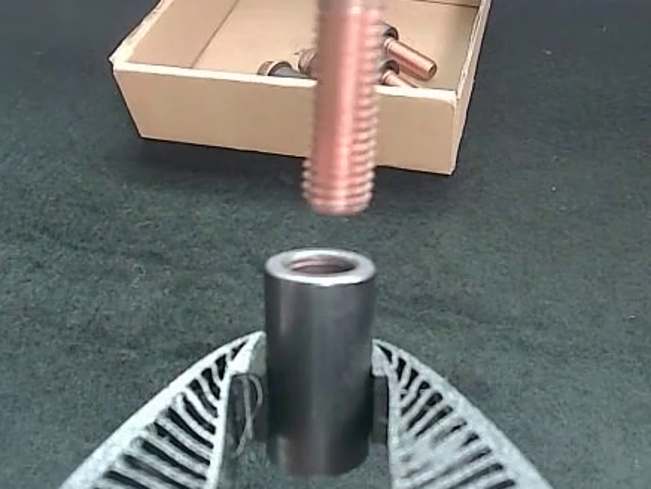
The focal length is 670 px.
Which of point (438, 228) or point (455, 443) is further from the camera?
point (438, 228)

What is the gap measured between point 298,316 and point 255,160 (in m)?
0.225

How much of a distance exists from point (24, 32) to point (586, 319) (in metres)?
0.365

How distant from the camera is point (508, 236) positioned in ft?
0.931

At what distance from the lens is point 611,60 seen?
0.365 metres

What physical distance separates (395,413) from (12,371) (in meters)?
0.191

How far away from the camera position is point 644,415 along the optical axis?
22.3 centimetres

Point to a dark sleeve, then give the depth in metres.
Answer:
(319, 304), 0.112 metres

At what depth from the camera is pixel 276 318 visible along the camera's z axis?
11.7 cm

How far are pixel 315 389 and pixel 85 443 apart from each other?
0.145m

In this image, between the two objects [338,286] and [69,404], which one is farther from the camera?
[69,404]

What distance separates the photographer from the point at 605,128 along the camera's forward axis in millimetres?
326

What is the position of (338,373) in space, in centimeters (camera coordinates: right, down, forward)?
(0.2, 2.2, 11.7)

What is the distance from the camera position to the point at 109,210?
1.022 ft

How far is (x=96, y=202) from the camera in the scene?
31.5 cm

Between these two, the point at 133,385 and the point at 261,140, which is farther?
the point at 261,140

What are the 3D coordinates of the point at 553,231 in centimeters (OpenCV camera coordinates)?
(9.6, -0.5, 28.4)

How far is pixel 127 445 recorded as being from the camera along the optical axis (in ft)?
0.322
